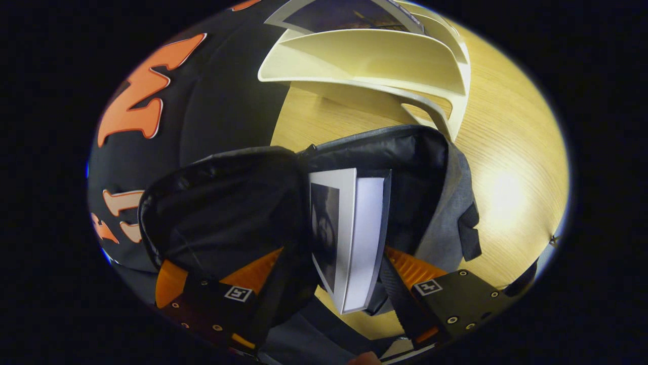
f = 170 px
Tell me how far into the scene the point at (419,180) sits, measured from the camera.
It's 16.7 cm away.
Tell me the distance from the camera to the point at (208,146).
39.6 cm.
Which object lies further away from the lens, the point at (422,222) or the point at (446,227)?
The point at (422,222) is the more distant one.
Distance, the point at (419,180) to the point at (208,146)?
Estimated: 54.3 cm.
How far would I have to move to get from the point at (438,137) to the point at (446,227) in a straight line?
About 11.0 cm.
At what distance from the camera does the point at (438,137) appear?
The depth is 11.9 cm.
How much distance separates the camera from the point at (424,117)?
The camera is 17.4 cm from the point at (424,117).
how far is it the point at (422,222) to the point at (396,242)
~4.5 cm
